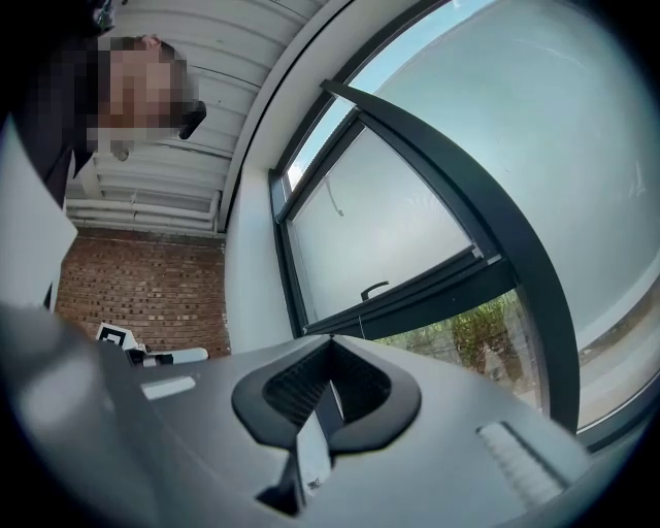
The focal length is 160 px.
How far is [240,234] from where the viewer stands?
0.841 m

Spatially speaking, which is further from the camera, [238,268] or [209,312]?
[209,312]

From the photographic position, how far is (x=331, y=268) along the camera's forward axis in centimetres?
72.0

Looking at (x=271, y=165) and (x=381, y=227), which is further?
(x=271, y=165)

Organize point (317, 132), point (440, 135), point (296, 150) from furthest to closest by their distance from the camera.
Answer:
point (296, 150) → point (317, 132) → point (440, 135)

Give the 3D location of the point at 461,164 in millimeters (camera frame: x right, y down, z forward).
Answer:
(287, -210, 255)

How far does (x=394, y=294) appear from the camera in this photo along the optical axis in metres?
0.412

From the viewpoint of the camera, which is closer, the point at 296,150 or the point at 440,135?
the point at 440,135

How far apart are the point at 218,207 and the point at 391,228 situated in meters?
1.987

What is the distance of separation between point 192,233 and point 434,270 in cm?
233.4

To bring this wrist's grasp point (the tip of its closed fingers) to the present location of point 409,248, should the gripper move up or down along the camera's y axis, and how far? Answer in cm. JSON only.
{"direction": "up", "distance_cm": 8.5}

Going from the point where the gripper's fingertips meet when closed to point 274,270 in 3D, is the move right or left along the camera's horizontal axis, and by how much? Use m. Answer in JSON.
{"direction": "left", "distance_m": 0.337}

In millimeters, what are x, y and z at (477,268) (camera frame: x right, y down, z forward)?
(306, 22, 257)

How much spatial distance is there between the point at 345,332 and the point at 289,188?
3.892ft

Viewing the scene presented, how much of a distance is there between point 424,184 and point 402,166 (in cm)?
11.5

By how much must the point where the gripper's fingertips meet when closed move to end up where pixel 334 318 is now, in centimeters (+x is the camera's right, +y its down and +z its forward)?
(1.2, 18.0, 47.2)

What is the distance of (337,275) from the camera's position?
2.258 feet

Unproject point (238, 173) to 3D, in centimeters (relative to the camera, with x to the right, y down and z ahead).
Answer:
(-96.3, -86.1, 132.1)

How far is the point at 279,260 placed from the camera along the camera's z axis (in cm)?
91.0

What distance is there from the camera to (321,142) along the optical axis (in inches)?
35.92

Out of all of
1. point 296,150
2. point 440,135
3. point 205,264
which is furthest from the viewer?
point 205,264

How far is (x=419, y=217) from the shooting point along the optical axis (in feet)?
1.435

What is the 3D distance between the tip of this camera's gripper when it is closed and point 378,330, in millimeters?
394

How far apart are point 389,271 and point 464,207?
11.63 inches

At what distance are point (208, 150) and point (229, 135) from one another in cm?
27.1

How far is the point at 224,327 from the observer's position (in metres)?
1.344

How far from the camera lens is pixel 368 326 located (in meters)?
0.459
